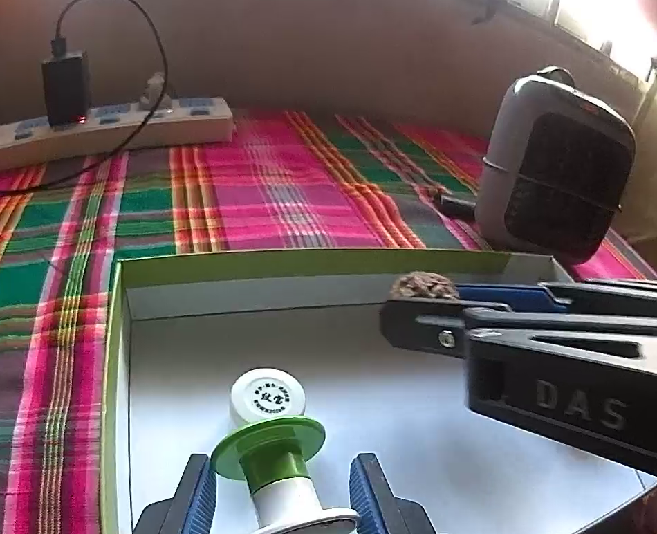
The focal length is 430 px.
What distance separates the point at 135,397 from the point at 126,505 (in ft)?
0.161

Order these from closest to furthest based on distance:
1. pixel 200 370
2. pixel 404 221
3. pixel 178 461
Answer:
pixel 178 461 → pixel 200 370 → pixel 404 221

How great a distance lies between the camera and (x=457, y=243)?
299mm

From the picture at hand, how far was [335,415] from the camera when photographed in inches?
6.39

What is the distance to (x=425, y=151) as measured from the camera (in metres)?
0.460

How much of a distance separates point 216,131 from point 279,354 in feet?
0.847

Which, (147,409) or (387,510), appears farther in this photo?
(147,409)

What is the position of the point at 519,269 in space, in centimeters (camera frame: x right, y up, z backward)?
(11.3, 0.3, -23.7)

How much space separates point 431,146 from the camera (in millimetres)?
480

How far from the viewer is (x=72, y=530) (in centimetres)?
10.3

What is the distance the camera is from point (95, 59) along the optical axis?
41.3cm

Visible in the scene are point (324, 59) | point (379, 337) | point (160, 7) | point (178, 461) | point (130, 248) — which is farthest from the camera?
point (324, 59)

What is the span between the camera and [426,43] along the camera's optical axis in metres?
0.505

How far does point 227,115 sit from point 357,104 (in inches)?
8.99

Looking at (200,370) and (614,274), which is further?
(614,274)

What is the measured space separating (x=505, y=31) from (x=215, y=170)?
0.475 metres

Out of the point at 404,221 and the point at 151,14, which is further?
the point at 151,14

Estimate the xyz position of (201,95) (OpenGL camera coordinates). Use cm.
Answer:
(-14.7, 21.7, -48.0)

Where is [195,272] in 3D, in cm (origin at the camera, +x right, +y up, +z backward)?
(-5.7, -0.1, -17.9)

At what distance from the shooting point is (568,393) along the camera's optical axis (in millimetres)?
69

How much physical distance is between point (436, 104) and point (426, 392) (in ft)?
1.602

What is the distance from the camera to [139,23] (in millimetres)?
410

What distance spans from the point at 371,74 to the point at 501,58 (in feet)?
0.662
